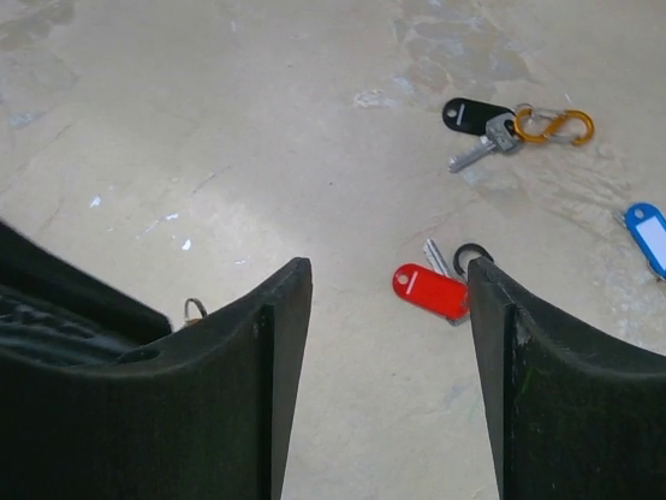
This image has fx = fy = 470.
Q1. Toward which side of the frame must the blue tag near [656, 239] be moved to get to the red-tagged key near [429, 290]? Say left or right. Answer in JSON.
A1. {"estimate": "left"}

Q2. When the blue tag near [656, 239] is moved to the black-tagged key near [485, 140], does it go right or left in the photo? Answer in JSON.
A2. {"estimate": "left"}

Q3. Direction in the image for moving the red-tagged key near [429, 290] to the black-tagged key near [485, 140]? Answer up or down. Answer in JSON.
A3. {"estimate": "up"}

